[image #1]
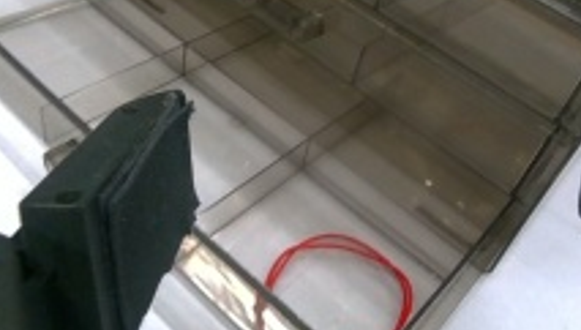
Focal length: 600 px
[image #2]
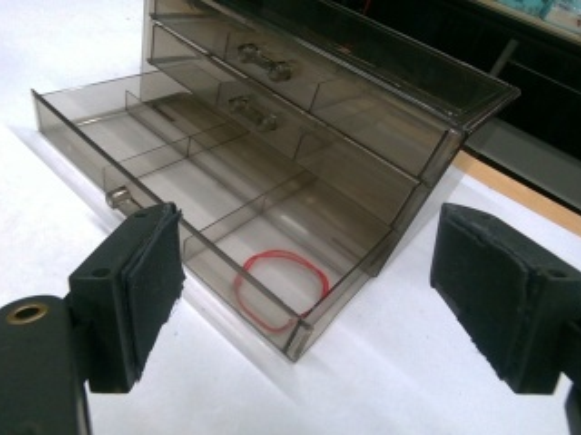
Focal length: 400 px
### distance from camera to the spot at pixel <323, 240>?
~26 cm

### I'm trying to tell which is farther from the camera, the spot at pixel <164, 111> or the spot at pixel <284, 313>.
the spot at pixel <164, 111>

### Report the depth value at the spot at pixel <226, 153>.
~30 cm

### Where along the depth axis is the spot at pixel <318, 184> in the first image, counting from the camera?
~24 cm

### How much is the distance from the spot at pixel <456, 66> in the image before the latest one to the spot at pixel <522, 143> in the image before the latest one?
~3 cm

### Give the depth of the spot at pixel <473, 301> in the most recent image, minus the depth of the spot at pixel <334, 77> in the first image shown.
-14 cm

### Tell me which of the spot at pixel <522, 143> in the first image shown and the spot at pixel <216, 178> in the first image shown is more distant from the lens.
the spot at pixel <216, 178> in the first image shown

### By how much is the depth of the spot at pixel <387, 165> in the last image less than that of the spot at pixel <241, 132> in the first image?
4 cm

